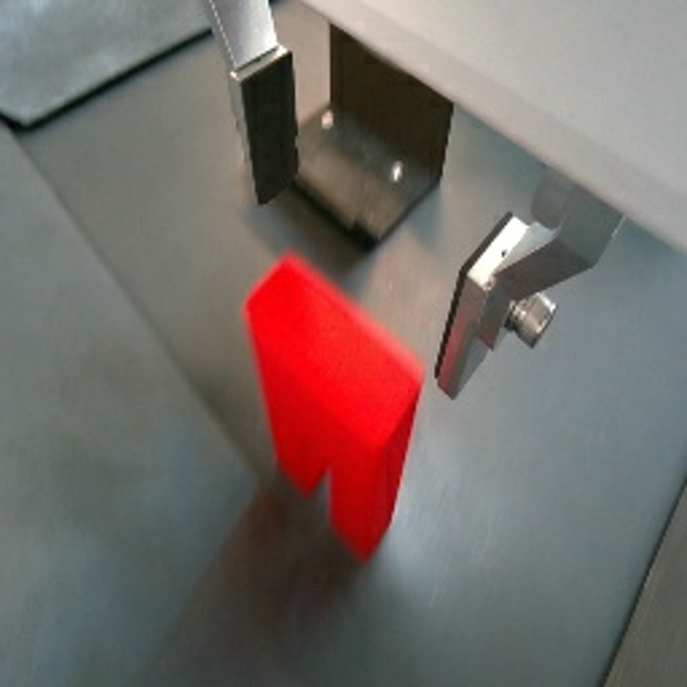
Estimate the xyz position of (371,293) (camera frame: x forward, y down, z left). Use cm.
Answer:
(28.3, -2.5, -2.4)

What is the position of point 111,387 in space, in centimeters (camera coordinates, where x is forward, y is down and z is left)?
(20.2, 1.6, 10.9)

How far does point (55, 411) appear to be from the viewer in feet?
0.567

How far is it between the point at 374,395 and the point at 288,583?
83 millimetres

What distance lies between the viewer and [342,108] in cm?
36.6

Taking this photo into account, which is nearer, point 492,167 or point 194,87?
point 492,167

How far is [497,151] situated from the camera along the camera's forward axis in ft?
1.144

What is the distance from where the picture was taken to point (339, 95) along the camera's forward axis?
1.186 feet

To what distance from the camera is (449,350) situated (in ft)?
0.445

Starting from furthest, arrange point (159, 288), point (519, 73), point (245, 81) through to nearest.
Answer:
point (159, 288) → point (245, 81) → point (519, 73)

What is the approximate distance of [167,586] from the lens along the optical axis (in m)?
0.147

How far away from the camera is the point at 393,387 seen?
0.135 m

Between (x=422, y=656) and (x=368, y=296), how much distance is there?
0.161 m

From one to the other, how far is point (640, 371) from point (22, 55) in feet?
1.695

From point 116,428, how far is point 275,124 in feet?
0.395

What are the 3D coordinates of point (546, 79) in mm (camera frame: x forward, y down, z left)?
(63, -30, -32)

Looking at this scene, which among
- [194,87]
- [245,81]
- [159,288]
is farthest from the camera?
[194,87]

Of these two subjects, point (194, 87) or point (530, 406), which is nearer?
point (530, 406)

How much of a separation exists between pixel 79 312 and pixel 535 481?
0.259 metres

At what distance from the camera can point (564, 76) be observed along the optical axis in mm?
61

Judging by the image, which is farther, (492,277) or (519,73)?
(492,277)

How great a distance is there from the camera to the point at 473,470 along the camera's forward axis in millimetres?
227

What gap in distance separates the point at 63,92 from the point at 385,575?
0.414 metres
